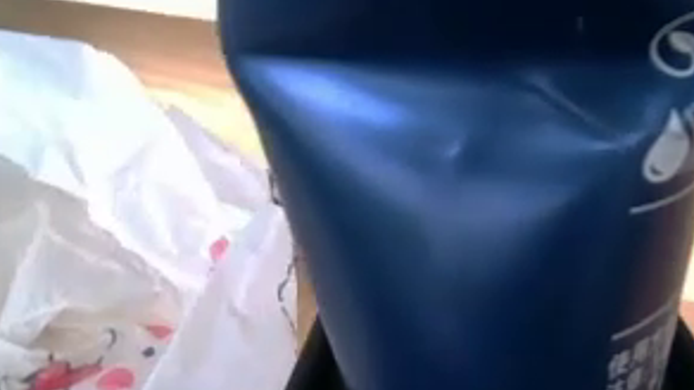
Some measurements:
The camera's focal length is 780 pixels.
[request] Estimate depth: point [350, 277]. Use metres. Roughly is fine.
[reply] 0.06 metres
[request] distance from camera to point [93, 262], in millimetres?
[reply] 389 millimetres
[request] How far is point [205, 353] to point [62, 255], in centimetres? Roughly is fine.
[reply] 15 centimetres
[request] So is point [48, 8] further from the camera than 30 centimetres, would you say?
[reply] yes
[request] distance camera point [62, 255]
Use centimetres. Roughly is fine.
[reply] 39 centimetres
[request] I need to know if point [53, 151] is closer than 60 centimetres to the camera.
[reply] yes
